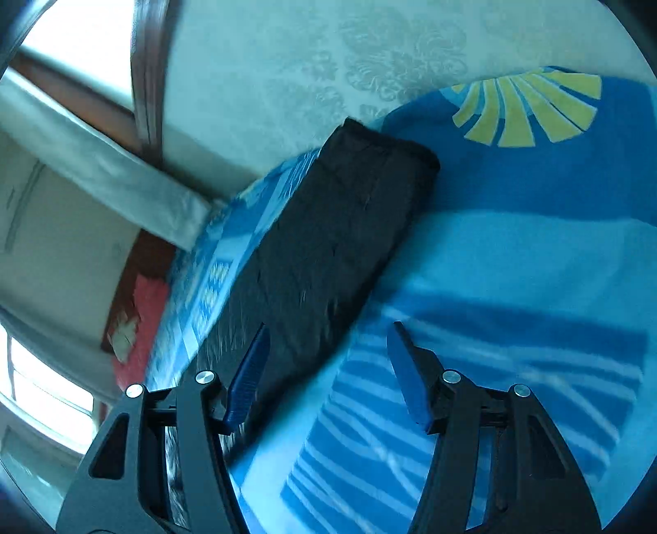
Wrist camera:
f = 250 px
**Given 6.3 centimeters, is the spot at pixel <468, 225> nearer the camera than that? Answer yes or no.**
No.

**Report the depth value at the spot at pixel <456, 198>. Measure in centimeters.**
11.5 centimeters.

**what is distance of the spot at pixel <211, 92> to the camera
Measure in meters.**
0.268 meters.

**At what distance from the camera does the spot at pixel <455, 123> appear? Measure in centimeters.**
13.0 centimeters.

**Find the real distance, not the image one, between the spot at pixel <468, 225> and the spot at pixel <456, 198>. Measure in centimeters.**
1.9 centimeters.

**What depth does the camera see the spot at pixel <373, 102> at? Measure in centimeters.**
20.8 centimeters.

